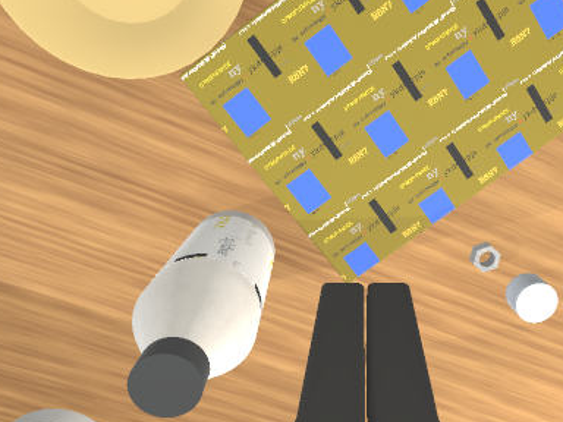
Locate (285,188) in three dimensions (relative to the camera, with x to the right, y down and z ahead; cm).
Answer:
(0.3, -1.2, 25.3)

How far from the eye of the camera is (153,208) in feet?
1.152

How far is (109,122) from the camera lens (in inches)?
13.27

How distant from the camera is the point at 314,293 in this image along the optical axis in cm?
36.0

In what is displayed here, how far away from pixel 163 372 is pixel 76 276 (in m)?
0.200

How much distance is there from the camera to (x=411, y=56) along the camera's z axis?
23.0cm

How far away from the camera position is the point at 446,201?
248 millimetres

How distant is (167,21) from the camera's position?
1.021 feet

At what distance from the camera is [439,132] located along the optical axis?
0.784 ft

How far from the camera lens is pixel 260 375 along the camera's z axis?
0.382 meters

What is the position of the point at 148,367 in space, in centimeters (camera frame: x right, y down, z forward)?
(-5.2, 6.3, 19.6)
